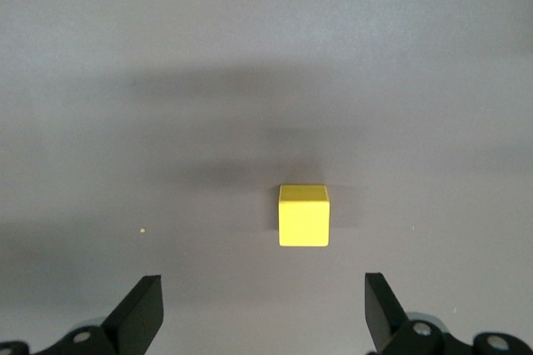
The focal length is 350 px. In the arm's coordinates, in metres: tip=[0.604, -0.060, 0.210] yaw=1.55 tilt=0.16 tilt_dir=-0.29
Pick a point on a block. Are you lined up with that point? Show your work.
Block: pixel (304, 214)
Going straight down, the gripper lands at: (283, 156)
Error right in the image ≈ 0.023 m
Error up in the image ≈ -0.047 m
Image right, in the arm's axes = (cos(yaw), sin(yaw)) = (cos(1.55), sin(1.55)) = (0.021, 1.000)
Image up, in the arm's axes = (-sin(yaw), cos(yaw)) = (-1.000, 0.021)
Move = error right * image right + error up * image up = 0.023 * (0.021, 1.000) + (-0.047) * (-1.000, 0.021) = (0.047, 0.022) m
Target = tip + move = (0.604, -0.060) + (0.047, 0.022) = (0.651, -0.038) m
Length of the move = sqrt(0.047^2 + 0.022^2) = 0.052 m
Lined up (within 0.02 m)? 0.052 >= 0.02, so no
